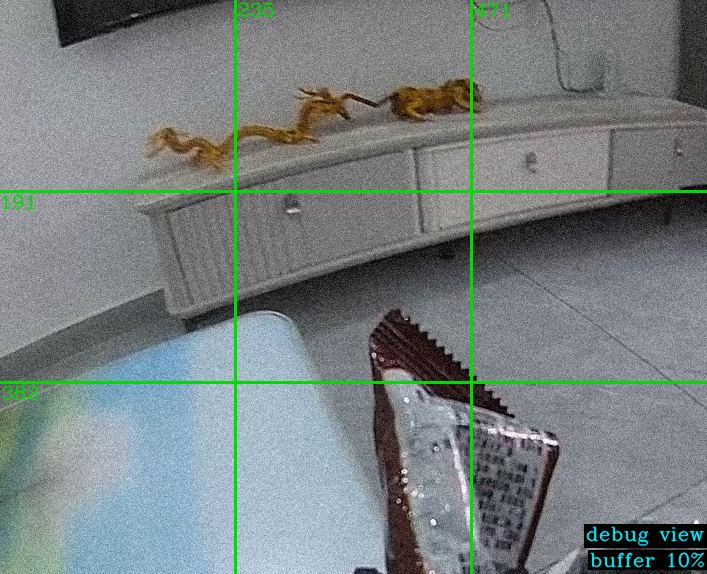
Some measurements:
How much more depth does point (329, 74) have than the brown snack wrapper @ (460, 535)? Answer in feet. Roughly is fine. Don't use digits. five feet
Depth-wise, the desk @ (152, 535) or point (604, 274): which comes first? the desk @ (152, 535)
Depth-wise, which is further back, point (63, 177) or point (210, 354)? point (63, 177)
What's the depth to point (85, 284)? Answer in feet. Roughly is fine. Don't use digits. five feet
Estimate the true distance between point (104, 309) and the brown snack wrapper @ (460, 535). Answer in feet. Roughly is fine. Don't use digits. five feet
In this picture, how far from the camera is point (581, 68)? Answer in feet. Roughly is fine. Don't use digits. six feet
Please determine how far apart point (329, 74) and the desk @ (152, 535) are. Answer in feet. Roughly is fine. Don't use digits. five feet
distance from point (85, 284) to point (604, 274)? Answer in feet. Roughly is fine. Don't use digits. five feet
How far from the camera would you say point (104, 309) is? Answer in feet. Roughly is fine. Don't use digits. five feet
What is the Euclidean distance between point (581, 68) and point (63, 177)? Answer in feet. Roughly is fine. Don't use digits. five feet
